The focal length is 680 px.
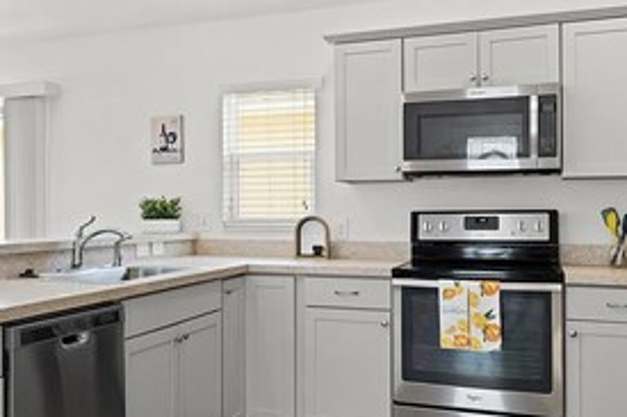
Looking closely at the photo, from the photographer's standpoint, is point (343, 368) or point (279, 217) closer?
point (343, 368)

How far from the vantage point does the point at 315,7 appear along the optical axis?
442 cm

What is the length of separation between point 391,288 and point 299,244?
0.96 metres

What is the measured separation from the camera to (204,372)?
10.6ft

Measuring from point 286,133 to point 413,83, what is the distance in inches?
39.4

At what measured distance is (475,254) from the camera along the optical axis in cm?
389

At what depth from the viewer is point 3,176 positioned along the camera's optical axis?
5.18 metres

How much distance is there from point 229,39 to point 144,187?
1199mm

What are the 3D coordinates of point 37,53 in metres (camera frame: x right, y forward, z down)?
(-2.16, 5.11, -1.20)

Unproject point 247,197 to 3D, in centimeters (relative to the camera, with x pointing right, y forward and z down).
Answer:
(-46, 455, -7)

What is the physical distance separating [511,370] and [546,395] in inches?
7.1

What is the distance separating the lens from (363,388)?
354 centimetres

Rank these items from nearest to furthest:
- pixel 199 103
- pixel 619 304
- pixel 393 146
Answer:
pixel 619 304 < pixel 393 146 < pixel 199 103

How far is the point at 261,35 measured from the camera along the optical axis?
4544 millimetres

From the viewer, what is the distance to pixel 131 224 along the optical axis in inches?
188

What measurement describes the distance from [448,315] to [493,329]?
0.21 metres

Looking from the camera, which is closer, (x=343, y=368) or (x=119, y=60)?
(x=343, y=368)

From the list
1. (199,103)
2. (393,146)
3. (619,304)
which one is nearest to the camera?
(619,304)

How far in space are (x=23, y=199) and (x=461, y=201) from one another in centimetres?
319

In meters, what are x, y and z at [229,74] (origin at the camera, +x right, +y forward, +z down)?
(-0.59, 4.61, -0.91)

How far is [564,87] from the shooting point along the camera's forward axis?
12.0 ft

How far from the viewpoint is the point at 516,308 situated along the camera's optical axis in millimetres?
3303
